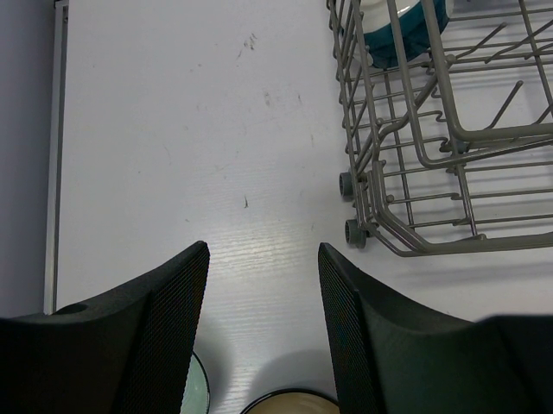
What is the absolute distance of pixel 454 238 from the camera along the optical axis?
36.1 cm

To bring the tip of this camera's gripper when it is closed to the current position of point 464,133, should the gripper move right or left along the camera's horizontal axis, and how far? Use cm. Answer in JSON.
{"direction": "right", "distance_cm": 8.7}

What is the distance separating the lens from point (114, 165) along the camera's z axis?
1.341 feet

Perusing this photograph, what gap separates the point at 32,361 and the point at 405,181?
0.377 metres

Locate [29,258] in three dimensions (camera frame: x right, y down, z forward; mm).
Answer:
(-293, 59, 399)

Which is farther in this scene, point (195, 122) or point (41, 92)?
point (41, 92)

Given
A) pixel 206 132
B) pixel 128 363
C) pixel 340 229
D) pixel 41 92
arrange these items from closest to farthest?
pixel 128 363, pixel 340 229, pixel 206 132, pixel 41 92

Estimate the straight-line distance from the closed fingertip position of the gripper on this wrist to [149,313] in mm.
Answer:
71

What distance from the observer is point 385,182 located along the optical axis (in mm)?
378

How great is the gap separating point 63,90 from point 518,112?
1.869 feet

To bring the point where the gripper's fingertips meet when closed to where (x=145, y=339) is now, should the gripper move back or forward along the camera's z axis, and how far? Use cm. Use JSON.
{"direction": "back", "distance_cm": 6.9}

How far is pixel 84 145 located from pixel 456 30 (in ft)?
1.597

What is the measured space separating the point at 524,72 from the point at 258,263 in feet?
1.283

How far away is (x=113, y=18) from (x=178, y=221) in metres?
0.309

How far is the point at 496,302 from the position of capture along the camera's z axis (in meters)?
0.344

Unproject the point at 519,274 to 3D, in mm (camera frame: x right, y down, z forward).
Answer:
(255, 69, 349)

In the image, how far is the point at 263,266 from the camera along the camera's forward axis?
368mm

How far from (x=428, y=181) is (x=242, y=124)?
0.739 ft

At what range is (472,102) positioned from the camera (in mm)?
399

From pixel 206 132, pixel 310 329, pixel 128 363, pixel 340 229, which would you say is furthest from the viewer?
pixel 206 132

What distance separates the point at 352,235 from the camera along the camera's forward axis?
35.0 cm

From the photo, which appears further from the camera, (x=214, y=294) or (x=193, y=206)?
(x=193, y=206)

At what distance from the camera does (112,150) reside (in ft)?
1.357

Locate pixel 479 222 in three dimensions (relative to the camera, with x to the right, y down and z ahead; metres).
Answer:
(0.221, 0.014, 0.364)

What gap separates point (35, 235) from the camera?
0.412 metres

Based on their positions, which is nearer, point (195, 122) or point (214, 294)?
point (214, 294)

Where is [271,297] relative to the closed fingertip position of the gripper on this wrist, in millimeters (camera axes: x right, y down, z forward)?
(2, 76, 211)
